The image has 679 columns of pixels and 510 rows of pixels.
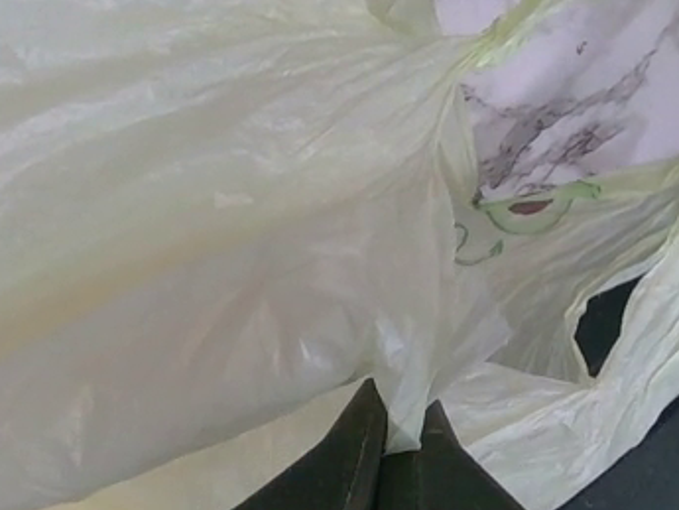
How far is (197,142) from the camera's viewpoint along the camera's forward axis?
0.27 meters

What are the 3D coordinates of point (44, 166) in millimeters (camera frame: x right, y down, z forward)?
(-99, -30, 276)

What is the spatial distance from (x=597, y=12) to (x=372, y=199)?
176mm

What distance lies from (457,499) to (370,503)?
0.40 inches

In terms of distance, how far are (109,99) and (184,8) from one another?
1.56 inches

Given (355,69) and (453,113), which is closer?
(355,69)

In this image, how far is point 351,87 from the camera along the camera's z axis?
27.1cm

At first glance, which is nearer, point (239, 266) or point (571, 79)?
point (239, 266)

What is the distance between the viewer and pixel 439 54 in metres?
0.28

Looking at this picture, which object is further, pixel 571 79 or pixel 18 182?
pixel 571 79

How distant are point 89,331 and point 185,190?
62 millimetres

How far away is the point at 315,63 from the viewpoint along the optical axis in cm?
27.2

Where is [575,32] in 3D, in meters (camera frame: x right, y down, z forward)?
(0.113, -0.107, 0.364)

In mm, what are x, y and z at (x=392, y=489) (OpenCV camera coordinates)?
(7, 29, 92)

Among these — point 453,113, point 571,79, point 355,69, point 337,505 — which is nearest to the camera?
point 337,505

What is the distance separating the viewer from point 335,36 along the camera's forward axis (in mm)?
276

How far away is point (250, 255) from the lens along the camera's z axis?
10.84 inches

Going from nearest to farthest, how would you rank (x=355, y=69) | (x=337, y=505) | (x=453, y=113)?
1. (x=337, y=505)
2. (x=355, y=69)
3. (x=453, y=113)

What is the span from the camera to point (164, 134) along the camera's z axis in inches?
10.78

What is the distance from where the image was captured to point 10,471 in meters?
0.29

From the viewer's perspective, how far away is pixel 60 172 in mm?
276

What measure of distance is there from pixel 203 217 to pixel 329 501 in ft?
0.66

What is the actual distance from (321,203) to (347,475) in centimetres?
18.4
